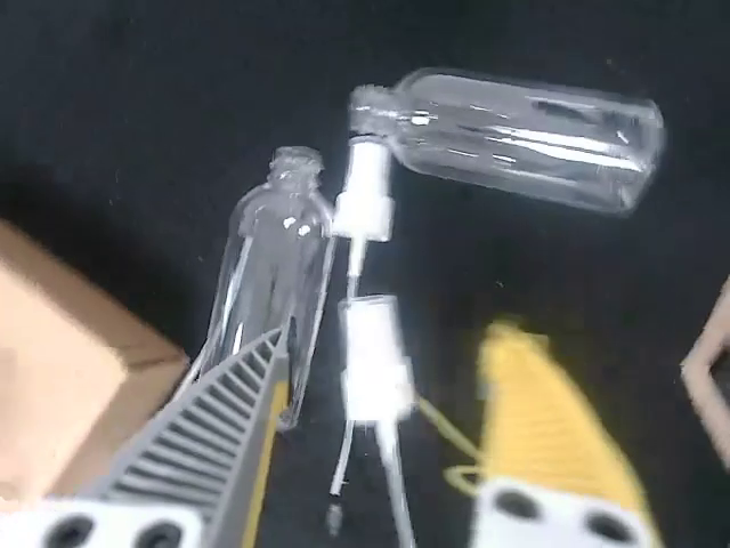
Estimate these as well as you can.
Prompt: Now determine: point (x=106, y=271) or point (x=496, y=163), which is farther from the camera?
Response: point (x=106, y=271)

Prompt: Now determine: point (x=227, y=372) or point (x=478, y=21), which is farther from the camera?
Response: point (x=478, y=21)

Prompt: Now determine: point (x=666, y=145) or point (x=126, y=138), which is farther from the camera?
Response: point (x=126, y=138)

